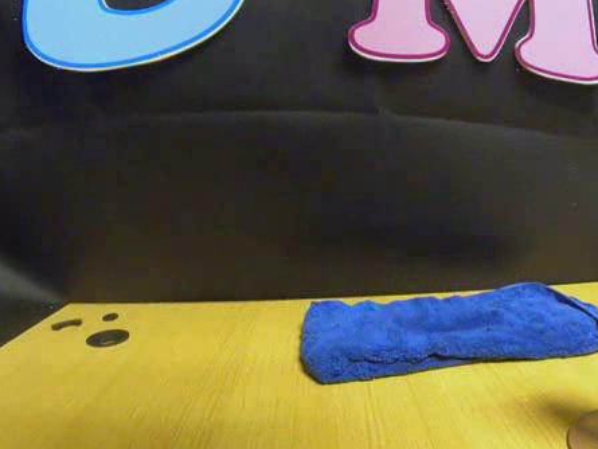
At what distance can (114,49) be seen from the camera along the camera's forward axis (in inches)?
17.14

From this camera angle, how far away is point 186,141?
495 mm

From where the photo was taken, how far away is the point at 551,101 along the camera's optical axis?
18.29 inches

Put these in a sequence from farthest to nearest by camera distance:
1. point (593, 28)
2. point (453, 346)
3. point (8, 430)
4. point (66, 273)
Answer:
point (66, 273) → point (593, 28) → point (453, 346) → point (8, 430)

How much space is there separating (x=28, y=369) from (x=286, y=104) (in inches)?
17.46

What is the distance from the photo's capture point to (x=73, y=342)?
0.476 metres

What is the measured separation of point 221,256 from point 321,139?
21.3 cm

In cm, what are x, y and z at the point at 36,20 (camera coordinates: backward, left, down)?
(-40.9, 32.7, -30.0)

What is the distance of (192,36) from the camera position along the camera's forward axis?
441 mm

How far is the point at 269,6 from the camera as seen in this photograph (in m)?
0.436

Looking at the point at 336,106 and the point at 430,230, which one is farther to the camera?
the point at 430,230

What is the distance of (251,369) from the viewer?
398mm

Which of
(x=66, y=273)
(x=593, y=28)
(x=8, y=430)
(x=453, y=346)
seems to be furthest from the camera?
(x=66, y=273)

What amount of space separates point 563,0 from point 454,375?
52.6 cm

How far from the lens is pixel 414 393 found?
0.326m

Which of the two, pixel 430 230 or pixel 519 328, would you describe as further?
pixel 430 230

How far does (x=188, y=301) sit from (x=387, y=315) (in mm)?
293

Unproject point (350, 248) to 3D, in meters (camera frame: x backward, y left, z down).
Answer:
(-0.553, -0.065, 0.034)

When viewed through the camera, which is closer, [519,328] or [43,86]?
[519,328]

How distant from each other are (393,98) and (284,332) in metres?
0.330

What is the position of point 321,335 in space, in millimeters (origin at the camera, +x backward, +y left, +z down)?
(-428, -22, 127)

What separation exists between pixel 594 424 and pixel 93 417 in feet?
1.295

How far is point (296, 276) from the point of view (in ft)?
1.879
